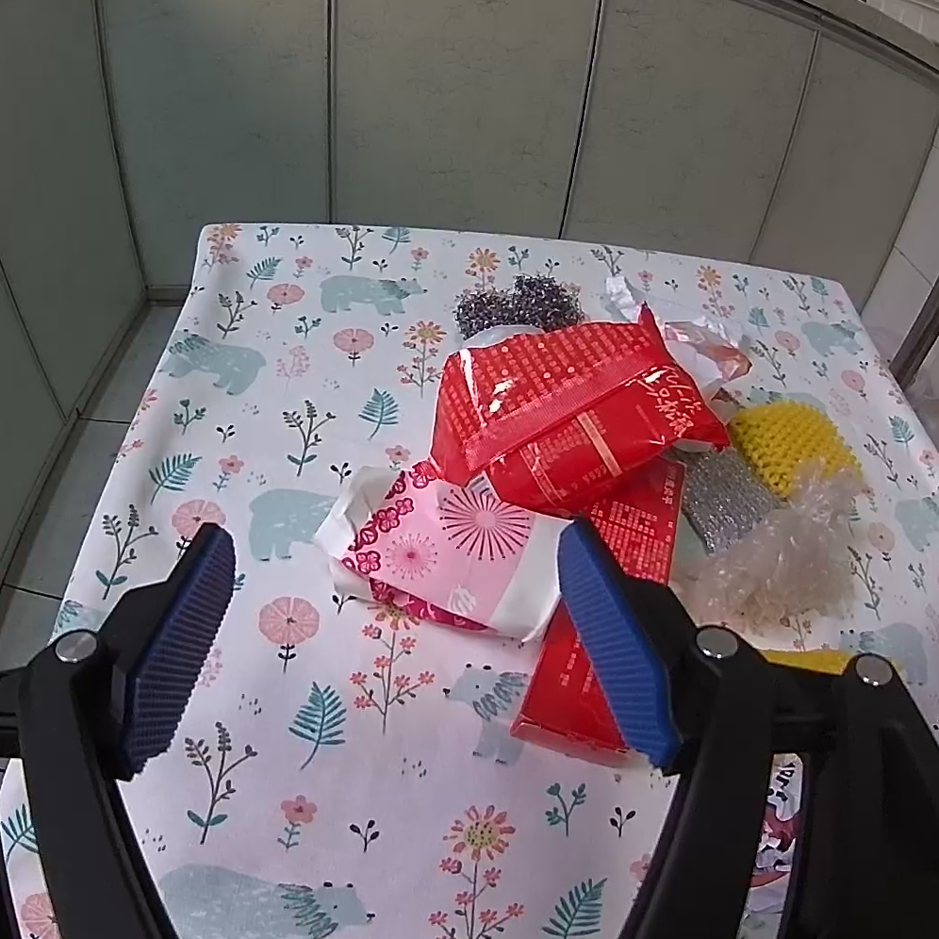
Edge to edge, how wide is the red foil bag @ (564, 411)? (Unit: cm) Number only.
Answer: 6.9
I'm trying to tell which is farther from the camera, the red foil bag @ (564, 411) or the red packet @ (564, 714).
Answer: red foil bag
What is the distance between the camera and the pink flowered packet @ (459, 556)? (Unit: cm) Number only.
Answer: 18.8
